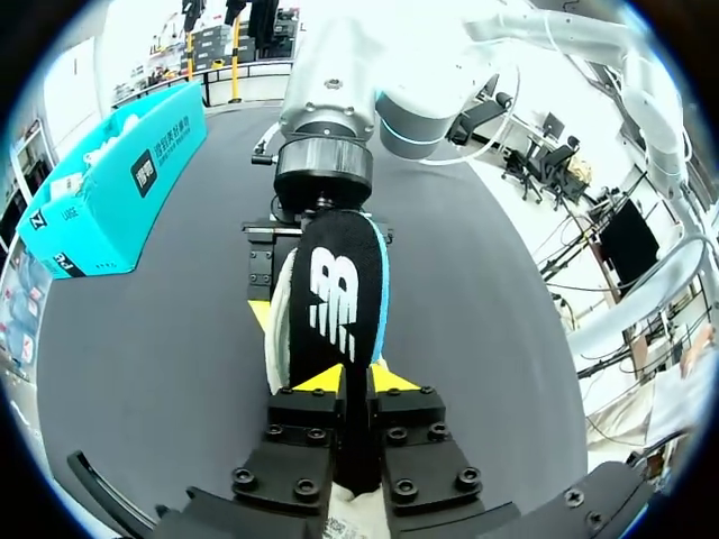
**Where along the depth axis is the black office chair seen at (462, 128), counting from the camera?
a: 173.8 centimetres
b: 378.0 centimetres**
a

